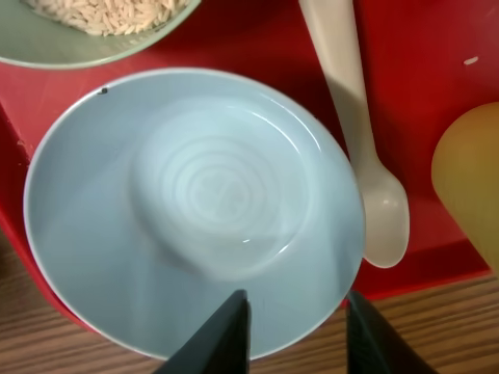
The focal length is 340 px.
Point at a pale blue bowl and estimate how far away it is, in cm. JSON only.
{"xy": [198, 208], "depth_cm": 16.6}
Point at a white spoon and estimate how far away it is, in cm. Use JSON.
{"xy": [361, 135], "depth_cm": 14.9}
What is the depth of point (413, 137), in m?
0.160
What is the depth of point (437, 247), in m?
0.185
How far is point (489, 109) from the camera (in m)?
0.140
